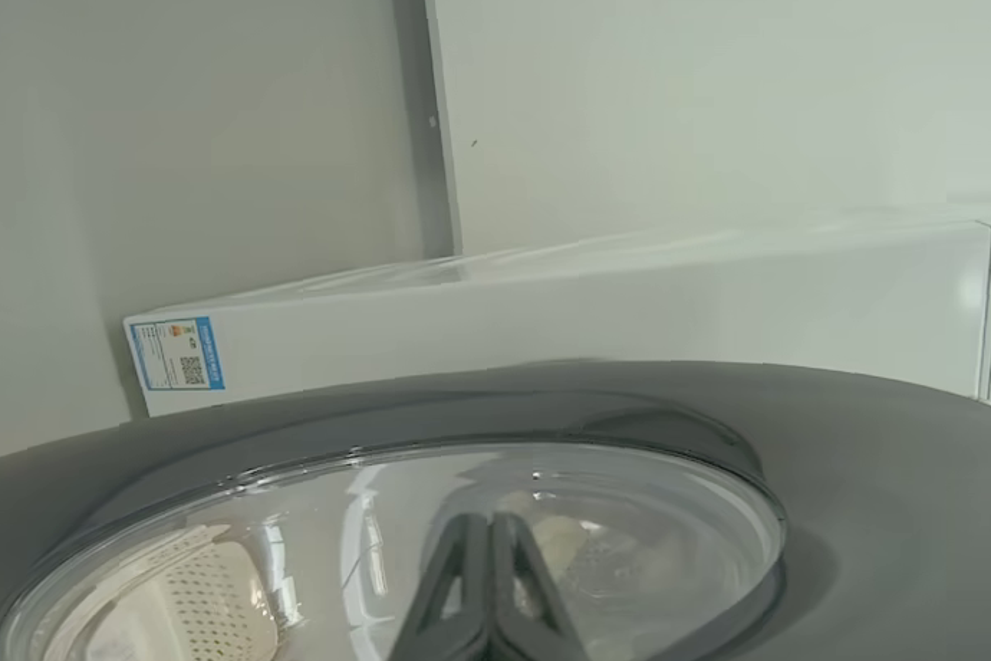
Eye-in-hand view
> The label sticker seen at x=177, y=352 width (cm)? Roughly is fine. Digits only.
7
